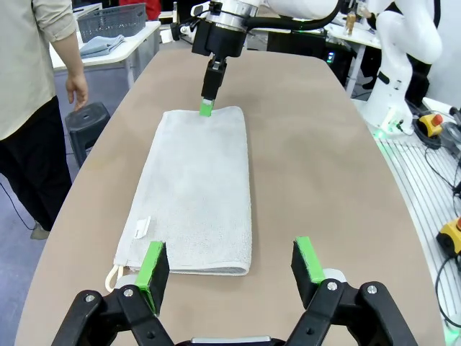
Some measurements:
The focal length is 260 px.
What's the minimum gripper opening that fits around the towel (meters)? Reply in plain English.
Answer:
I'd estimate 0.180 m.
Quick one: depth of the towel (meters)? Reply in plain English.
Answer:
0.409 m, roughly.
